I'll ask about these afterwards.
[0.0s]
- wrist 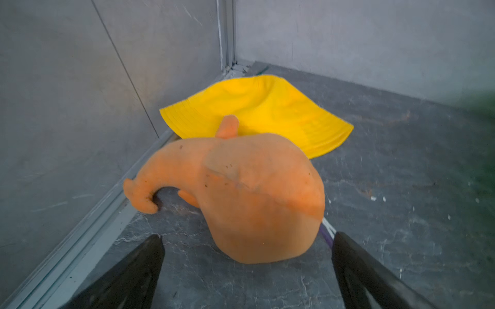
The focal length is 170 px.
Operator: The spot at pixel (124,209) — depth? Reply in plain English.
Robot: The camera is 8.2 inches from the spot at pixel (124,209).
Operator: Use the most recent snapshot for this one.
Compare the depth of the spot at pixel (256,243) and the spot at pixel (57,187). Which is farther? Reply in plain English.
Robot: The farther one is the spot at pixel (57,187).
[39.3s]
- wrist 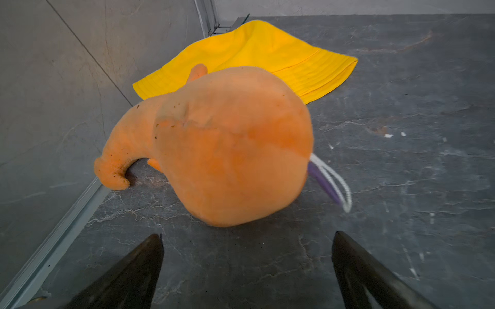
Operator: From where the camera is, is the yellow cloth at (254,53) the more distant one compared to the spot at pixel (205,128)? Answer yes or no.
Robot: yes
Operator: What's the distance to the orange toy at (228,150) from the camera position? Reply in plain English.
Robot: The orange toy at (228,150) sits about 3.6 inches away.
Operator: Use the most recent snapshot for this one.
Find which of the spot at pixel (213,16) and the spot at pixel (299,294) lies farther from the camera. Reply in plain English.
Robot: The spot at pixel (213,16) is the farther one.
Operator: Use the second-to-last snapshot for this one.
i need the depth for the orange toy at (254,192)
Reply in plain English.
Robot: 5.1 inches.
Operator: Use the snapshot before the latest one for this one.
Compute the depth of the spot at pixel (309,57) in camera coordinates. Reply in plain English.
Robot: I'd say 15.9 inches.
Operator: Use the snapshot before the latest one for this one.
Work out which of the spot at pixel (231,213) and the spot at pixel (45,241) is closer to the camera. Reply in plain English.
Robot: I'd say the spot at pixel (231,213).
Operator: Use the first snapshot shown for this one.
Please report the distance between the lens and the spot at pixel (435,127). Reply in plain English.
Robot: Around 12.1 inches.
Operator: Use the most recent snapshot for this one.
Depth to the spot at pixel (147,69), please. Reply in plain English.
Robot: 11.7 inches or so.
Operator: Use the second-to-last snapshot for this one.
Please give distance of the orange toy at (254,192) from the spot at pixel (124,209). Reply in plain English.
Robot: Approximately 6.9 inches.
